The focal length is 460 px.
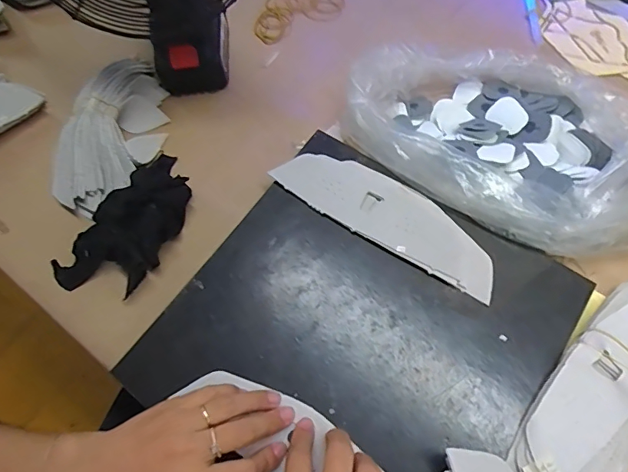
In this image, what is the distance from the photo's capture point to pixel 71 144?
1.569 feet

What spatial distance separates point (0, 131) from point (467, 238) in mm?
511

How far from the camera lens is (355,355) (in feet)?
1.261

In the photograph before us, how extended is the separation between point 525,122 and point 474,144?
0.212 feet

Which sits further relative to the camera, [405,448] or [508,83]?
[508,83]

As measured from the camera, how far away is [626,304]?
0.380m

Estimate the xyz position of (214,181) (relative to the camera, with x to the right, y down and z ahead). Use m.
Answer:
(-0.106, -0.058, 0.492)

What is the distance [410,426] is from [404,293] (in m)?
0.108

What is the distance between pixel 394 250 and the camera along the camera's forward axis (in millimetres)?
415

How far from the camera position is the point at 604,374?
35.4 centimetres

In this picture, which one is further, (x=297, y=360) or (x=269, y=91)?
(x=269, y=91)

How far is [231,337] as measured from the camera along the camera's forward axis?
396 millimetres

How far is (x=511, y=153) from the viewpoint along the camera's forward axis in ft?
1.483

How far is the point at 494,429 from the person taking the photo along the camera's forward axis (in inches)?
13.98

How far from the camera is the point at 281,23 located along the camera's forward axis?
1.936ft

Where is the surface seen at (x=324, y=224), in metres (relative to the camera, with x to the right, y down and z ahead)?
(0.010, -0.010, 0.434)

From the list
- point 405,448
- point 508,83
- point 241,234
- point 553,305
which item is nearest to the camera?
point 405,448

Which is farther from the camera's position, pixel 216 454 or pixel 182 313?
pixel 182 313

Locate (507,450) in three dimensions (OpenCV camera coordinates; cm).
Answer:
(14.6, 16.1, 34.7)

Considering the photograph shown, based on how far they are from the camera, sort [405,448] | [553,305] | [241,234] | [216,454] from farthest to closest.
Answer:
1. [241,234]
2. [553,305]
3. [405,448]
4. [216,454]

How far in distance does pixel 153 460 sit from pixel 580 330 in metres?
0.344

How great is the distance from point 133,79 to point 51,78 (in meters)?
0.166

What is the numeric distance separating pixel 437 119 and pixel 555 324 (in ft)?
0.795
